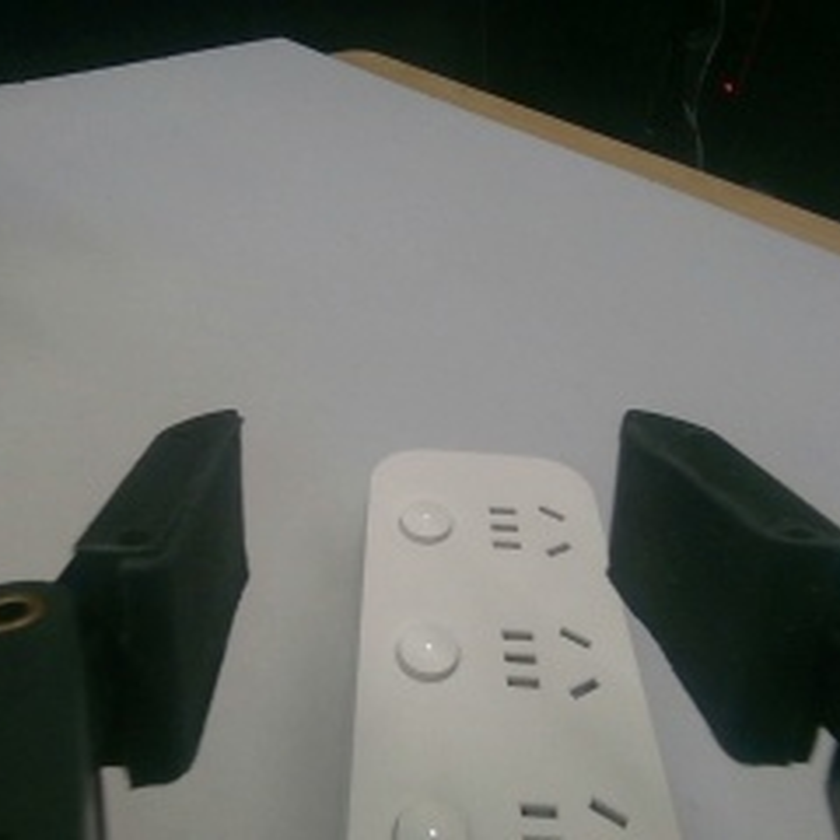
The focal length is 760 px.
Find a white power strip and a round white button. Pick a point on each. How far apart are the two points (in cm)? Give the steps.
White power strip: at (505, 750), depth: about 16.0 cm
Round white button: at (425, 645), depth: about 17.8 cm
Offset in the image plane: about 2.3 cm
Depth offset = 17.8 - 16.0 = 1.8 cm
Straight-line distance = sqrt(offset in the image plane^2 + depth offset^2) = sqrt(2.3^2 + 1.8^2) = 2.9 cm
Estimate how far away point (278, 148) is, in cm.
50.0
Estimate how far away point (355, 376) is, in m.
0.314
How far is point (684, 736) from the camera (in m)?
0.200
